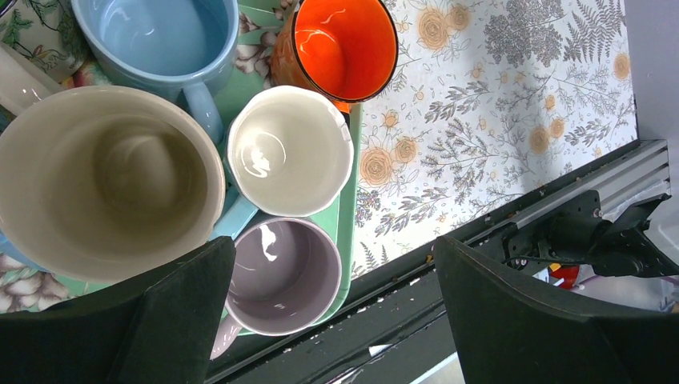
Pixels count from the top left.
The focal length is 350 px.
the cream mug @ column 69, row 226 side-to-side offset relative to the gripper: 5.2 inches left
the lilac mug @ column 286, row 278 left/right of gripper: left
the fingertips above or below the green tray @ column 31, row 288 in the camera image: above
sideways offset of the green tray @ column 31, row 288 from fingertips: 9.2 inches left
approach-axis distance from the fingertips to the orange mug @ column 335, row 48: 9.5 inches
